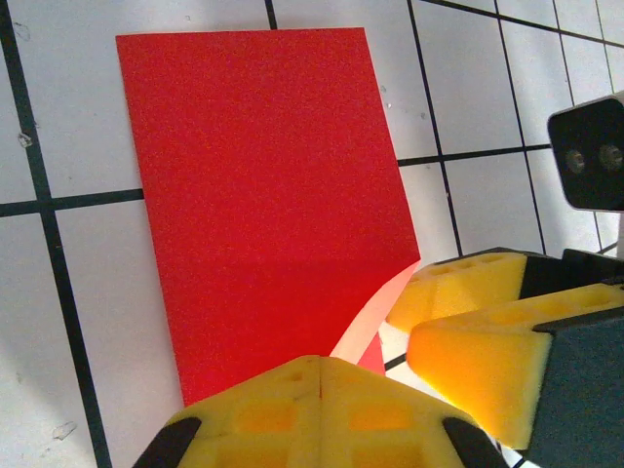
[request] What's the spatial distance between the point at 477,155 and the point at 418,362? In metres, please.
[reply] I get 0.177 metres.
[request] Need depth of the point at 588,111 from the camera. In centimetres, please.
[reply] 14.2 centimetres or so.
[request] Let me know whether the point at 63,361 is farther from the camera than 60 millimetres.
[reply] yes
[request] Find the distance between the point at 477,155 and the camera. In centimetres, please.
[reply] About 25.2 centimetres from the camera.
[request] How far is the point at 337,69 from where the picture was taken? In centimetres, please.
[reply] Its depth is about 18.3 centimetres.
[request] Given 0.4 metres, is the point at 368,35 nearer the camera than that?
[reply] yes
